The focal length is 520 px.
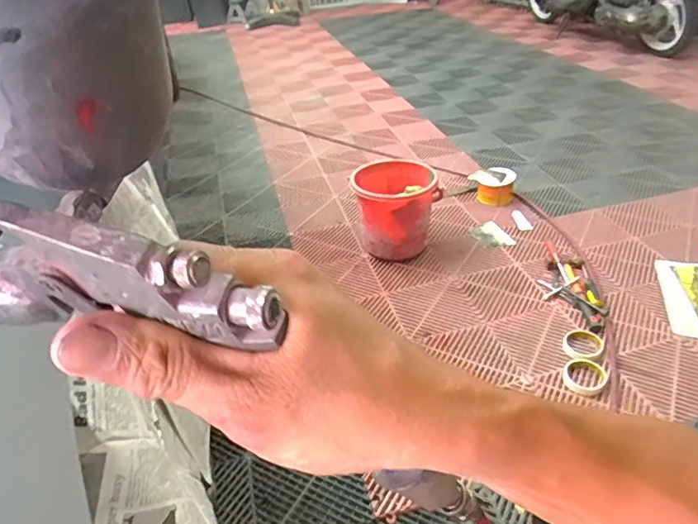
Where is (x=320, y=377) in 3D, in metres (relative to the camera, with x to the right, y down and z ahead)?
(-0.010, 0.040, 0.181)

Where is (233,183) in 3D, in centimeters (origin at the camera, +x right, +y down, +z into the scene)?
(-48.5, -33.3, 221.2)

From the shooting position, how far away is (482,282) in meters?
1.41

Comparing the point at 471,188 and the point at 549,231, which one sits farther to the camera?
the point at 471,188

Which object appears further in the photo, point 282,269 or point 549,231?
point 549,231

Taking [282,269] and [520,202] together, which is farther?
[520,202]

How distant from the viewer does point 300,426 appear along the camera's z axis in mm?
180

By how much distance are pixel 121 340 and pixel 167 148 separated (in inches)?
103.34

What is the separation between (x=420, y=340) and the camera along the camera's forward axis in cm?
124.8

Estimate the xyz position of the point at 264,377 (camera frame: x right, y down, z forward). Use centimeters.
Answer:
(-2.9, 4.0, 18.1)

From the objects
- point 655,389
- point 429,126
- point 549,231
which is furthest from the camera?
point 429,126

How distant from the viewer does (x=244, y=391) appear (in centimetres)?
17.8

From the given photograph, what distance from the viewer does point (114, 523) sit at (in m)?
0.44

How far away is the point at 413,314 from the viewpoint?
132.1 centimetres

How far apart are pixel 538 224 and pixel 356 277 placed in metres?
0.63

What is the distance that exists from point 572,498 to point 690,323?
1.20 m

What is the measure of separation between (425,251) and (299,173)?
2.801 ft

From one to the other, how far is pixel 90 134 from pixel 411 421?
0.473 feet

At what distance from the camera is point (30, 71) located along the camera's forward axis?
0.14m

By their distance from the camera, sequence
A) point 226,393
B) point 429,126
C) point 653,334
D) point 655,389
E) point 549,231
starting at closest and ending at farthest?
point 226,393, point 655,389, point 653,334, point 549,231, point 429,126

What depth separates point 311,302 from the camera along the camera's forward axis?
189 millimetres

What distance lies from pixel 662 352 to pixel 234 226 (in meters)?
1.35

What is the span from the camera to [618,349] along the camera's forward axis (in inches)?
45.70
